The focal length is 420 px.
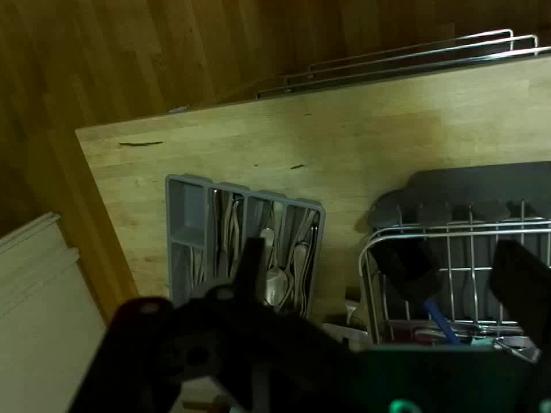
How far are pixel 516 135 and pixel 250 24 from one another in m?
1.147

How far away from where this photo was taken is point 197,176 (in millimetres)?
690

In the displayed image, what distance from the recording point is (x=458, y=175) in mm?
566

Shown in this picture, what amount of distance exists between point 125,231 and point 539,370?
2.594 ft

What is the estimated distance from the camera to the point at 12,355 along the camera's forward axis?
185.8cm

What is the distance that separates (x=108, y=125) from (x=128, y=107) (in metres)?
1.125

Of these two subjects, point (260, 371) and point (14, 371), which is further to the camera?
point (14, 371)

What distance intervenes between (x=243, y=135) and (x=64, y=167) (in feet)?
5.331

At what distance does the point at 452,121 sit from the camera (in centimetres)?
54.6

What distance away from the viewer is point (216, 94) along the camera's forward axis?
160.9 centimetres

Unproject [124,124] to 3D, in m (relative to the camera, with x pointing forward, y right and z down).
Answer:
(0.698, -0.243, -0.134)

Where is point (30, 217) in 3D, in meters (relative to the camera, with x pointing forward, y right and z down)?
(2.193, -1.229, 0.057)

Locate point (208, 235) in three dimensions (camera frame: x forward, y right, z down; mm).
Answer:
(695, -109, 47)

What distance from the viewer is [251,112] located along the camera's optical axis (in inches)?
24.59

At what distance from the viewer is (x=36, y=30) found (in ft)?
5.702

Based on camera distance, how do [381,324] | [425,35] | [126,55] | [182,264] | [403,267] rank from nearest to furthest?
[403,267], [381,324], [182,264], [425,35], [126,55]

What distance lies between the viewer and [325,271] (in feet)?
2.308

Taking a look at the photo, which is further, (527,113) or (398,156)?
(398,156)

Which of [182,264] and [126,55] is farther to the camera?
[126,55]

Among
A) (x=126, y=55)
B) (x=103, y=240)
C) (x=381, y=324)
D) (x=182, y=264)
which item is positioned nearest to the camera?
(x=381, y=324)

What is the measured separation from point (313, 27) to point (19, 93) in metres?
1.330

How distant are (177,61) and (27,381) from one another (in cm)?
152.3

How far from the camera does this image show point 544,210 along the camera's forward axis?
0.534m
